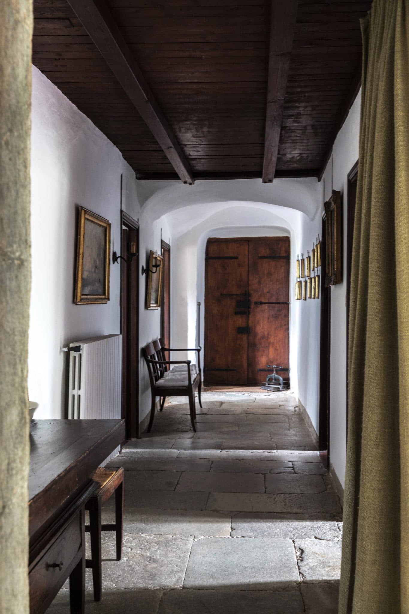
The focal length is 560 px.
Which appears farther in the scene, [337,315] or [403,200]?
[337,315]

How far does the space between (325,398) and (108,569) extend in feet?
8.87

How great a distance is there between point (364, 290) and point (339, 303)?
70.5 inches

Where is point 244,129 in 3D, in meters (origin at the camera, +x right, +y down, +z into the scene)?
(0.27, -1.21, 3.79)

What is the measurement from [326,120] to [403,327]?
247cm

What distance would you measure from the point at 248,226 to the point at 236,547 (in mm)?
6397

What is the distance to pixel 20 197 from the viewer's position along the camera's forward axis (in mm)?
852

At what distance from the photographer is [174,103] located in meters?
3.32

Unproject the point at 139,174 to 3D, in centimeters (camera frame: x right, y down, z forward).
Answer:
(-62, -125, 526)

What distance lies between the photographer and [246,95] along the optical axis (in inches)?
124

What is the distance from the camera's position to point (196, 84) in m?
3.02

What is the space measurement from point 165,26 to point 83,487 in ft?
6.43

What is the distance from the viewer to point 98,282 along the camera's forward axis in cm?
398

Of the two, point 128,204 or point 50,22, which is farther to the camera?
point 128,204

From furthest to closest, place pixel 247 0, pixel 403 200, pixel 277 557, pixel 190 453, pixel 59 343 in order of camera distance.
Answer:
pixel 190 453
pixel 59 343
pixel 277 557
pixel 247 0
pixel 403 200

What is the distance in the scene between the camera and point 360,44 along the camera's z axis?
8.46ft

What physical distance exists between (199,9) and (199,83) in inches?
28.8

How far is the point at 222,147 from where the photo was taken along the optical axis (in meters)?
4.28

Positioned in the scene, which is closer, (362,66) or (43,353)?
(362,66)

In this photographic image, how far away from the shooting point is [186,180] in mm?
5105

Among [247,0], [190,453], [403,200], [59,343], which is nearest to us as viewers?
[403,200]

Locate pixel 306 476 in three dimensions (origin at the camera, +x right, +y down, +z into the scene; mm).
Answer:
(736, 1229, 4023)

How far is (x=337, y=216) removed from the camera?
3.57 meters
